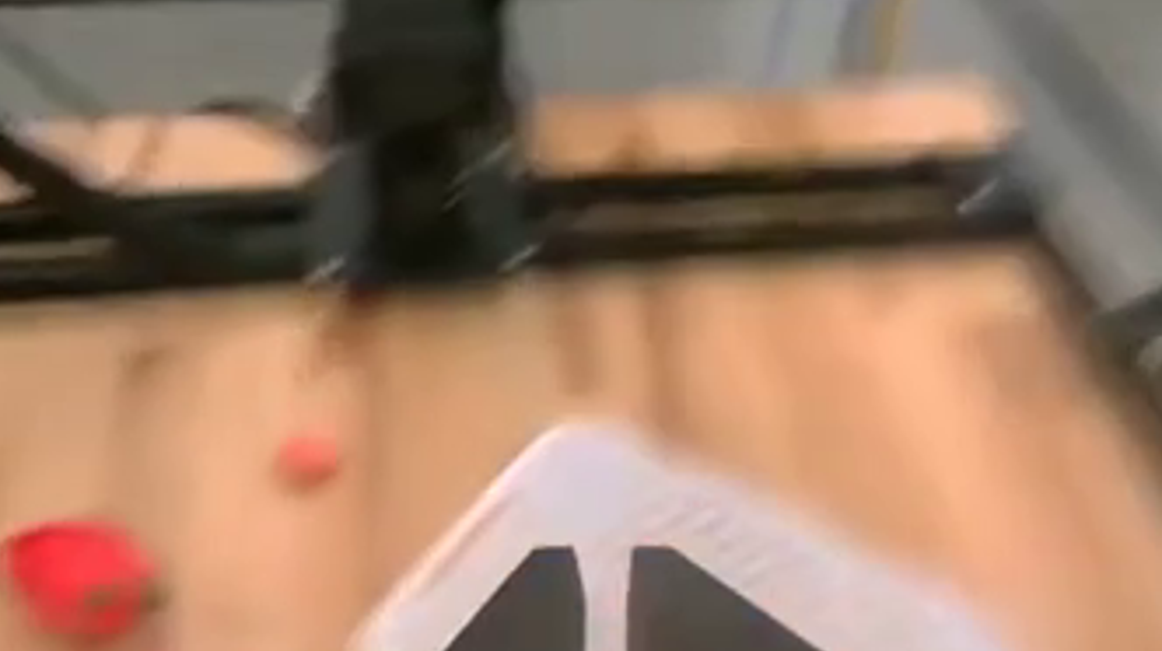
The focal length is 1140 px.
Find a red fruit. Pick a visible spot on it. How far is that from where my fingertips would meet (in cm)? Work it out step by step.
Where the fingertips would meet: at (618, 584), depth ≈ 10.9 cm
Red fruit: at (78, 572), depth ≈ 46.6 cm
Forward = object depth − fingertip depth = 46.6 − 10.9 = 35.7 cm
Right of the fingertips ≈ -18.7 cm
Down from the fingertips ≈ 5.6 cm
Distance = √(forward² + right² + down²) = √(35.7² + (-18.7)² + 5.6²) = 40.7 cm
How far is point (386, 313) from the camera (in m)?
0.64
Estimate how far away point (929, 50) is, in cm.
249.8
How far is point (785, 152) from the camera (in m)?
0.74
